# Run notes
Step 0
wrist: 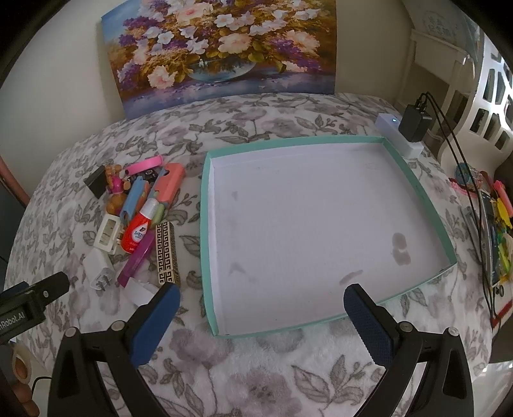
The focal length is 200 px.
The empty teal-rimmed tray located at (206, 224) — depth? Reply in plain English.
7.9 in, roughly.
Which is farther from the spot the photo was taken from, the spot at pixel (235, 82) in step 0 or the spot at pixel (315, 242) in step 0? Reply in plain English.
The spot at pixel (235, 82) in step 0, it's more distant.
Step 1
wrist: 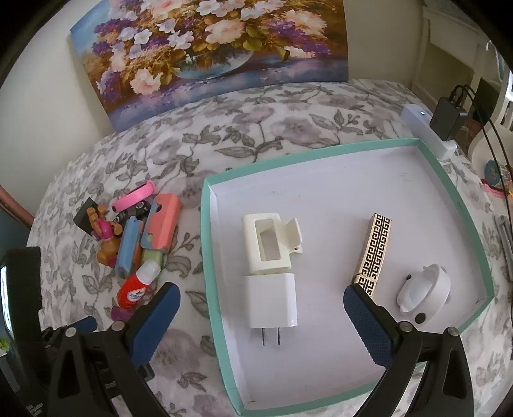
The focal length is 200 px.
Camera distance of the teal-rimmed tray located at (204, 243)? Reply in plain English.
The teal-rimmed tray located at (204, 243) sits about 6.8 in away.
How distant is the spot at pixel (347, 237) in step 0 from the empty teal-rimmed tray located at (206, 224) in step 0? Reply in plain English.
approx 6.2 in
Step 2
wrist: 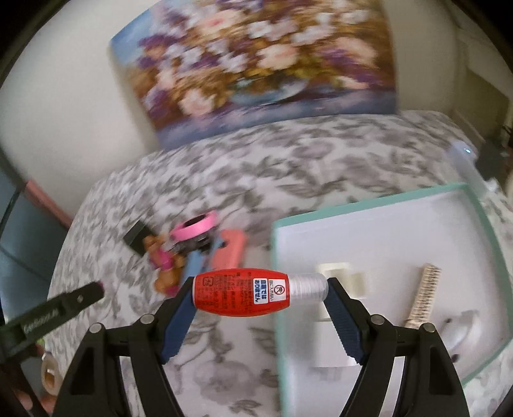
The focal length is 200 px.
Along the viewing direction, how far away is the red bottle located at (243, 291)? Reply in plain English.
The depth is 3.7 in.
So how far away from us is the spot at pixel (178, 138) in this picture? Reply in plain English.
That's 17.2 in.
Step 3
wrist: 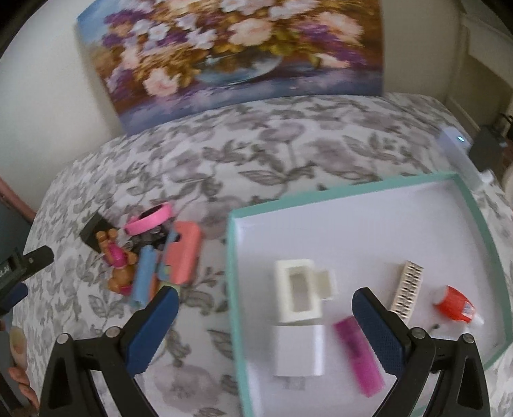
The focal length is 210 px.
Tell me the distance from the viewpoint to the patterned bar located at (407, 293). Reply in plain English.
It's about 5.3 in away.
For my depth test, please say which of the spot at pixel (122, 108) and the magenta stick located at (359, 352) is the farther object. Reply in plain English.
That would be the spot at pixel (122, 108).
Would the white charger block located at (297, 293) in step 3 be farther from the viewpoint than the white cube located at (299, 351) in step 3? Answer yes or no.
yes
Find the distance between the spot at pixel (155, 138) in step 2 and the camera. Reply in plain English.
The spot at pixel (155, 138) in step 2 sits about 20.1 in away.
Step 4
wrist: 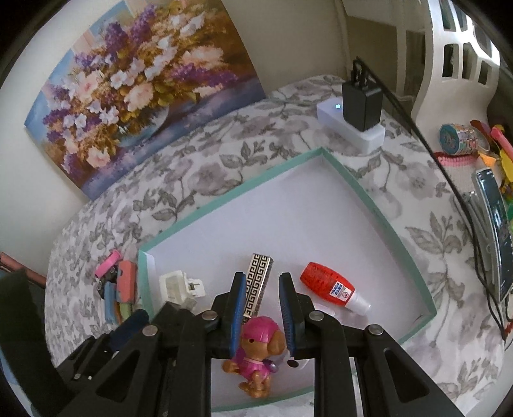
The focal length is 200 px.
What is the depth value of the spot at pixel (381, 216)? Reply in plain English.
It's 6.7 in away.
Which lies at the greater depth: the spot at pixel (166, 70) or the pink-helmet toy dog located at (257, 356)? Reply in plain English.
That would be the spot at pixel (166, 70).
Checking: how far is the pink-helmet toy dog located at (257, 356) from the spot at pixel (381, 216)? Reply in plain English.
Around 6.9 in.
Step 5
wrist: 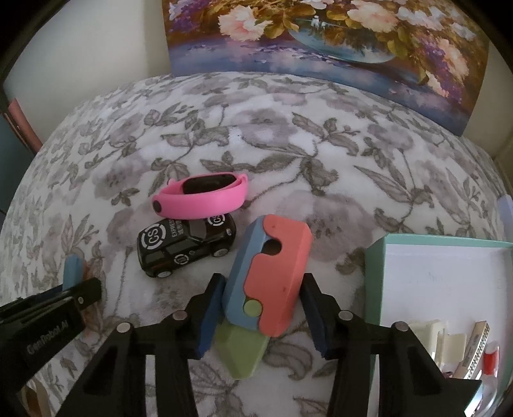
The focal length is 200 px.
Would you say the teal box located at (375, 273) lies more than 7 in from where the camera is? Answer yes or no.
no
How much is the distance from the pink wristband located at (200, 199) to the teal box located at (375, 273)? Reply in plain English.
4.5 in or so.
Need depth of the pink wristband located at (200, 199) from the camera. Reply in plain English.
4.3 in from the camera.
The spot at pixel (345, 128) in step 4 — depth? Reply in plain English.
It's 9.3 in away.
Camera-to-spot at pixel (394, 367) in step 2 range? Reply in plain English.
The camera is 4.7 in from the spot at pixel (394, 367) in step 2.
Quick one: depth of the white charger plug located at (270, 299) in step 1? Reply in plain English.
5.4 in or so.
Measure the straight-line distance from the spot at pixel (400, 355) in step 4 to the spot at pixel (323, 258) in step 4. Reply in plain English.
Around 6.0 in, point to point.
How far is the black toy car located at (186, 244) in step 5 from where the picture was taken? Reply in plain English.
Its depth is about 4.4 in.
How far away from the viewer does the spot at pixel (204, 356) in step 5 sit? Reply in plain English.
Roughly 4.1 in.
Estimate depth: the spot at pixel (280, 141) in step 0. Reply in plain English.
About 10.1 in from the camera.
